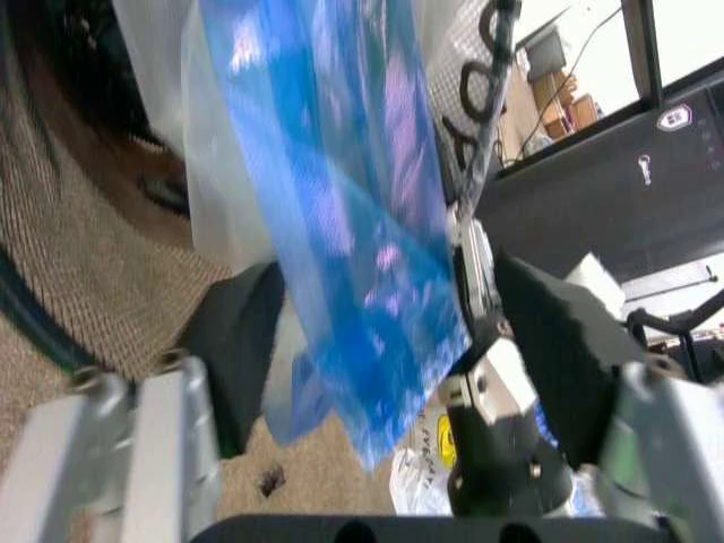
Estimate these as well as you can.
The spot at [475, 321] is how far from the camera, in inches? Format: JSON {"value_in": 7.7}
Note to self: check how much farther the spot at [617, 141] is from the camera than the spot at [524, 477]. (in inches) Format: JSON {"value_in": 17.9}
Would you say the spot at [466, 501] lies more than 4 inches from where the camera is? Format: JSON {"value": true}
the depth at the spot at [436, 422], in inches? Format: JSON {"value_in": 26.7}
